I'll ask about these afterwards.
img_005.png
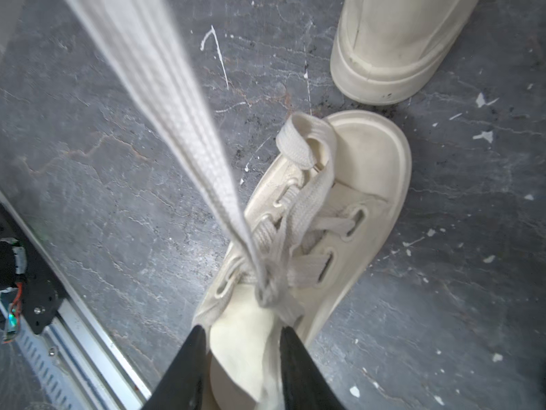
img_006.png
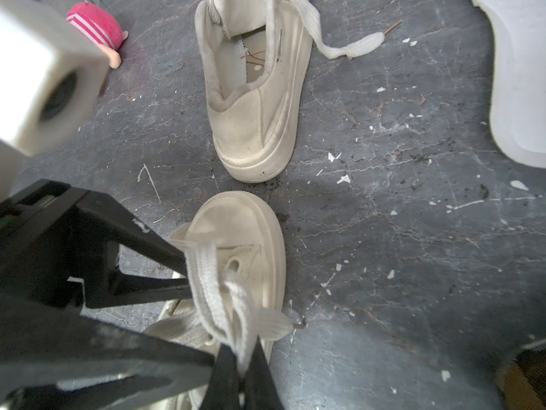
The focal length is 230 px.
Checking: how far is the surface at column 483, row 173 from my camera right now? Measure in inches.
8
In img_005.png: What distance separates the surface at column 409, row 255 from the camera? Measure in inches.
7
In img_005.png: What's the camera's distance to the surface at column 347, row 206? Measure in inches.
6
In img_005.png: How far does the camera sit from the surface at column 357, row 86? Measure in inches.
7
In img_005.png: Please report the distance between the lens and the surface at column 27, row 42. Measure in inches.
12
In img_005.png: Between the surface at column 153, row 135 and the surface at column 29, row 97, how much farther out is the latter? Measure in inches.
2
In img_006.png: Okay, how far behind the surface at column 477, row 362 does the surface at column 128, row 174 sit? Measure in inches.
5
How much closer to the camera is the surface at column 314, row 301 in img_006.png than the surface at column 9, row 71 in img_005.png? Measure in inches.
5
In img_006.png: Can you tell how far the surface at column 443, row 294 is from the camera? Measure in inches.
7
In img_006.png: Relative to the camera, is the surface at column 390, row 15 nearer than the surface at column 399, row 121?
No.
